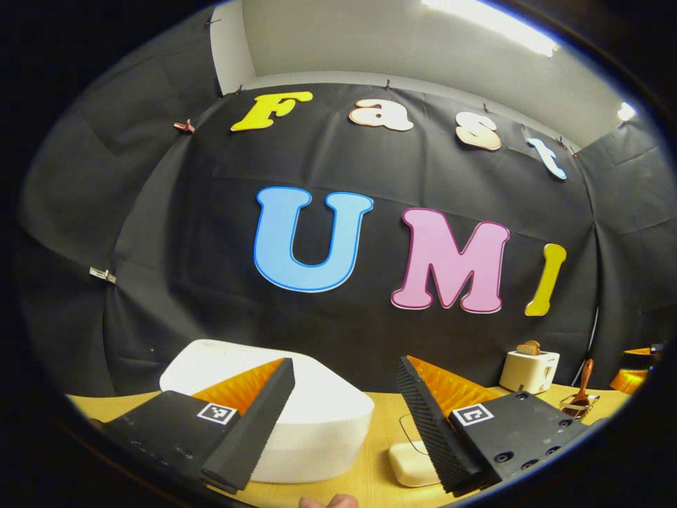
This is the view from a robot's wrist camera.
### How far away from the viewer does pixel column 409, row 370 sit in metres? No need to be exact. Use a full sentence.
The z-distance from the camera to pixel column 409, row 370 is 0.12 m.

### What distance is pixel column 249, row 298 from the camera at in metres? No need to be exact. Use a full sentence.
The estimated depth of pixel column 249, row 298 from the camera is 0.59 m.

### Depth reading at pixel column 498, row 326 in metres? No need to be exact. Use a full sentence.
The distance between the camera and pixel column 498, row 326 comes out to 0.54 m.

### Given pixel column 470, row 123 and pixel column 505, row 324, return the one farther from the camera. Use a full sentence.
Comparing how far pixel column 470, row 123 and pixel column 505, row 324 are from the camera, the farther is pixel column 470, row 123.

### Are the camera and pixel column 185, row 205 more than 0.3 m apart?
yes

